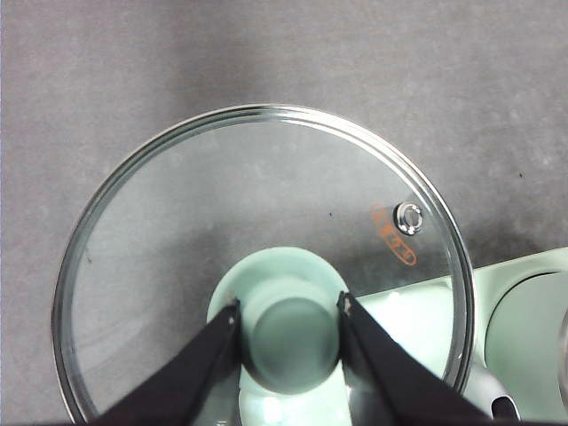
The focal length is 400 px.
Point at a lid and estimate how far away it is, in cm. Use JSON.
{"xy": [240, 181], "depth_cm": 39.4}
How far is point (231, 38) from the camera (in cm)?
43.6
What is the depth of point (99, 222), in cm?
14.3
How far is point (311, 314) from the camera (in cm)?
10.7
